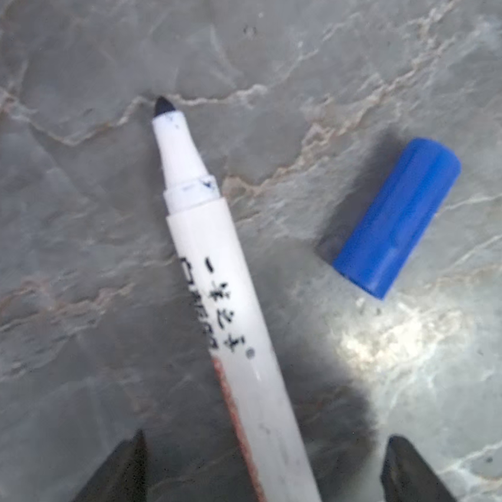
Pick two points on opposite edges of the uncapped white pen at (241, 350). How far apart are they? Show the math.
True size: about 1.3 cm
Edges: (213, 360), (271, 341)
Size in pixels = sqrt((271 - 213)^2 + (360 - 341)^2) = 61 px
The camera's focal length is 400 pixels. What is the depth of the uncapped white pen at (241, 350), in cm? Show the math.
Depth = focal length * true size / size in pixels = 400 * 1.3 / 61 = 8.5 cm
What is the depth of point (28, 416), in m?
0.095
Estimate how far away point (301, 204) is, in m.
0.097
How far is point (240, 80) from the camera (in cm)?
9.3
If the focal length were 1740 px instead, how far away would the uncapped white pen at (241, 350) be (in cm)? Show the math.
Depth = focal length * true size / size in pixels = 1740 * 1.3 / 61 = 37.1 cm
